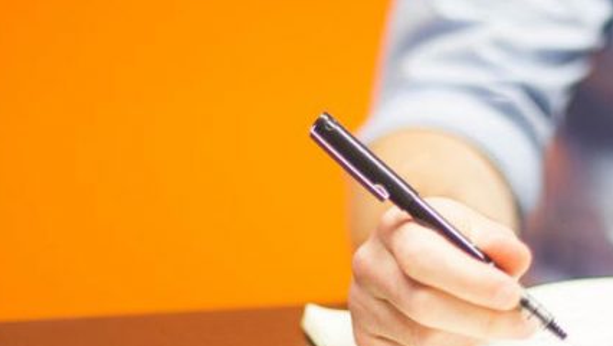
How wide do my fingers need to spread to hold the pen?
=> About 1.0 cm.
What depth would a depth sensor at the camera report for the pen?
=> Maybe 83.7 cm.
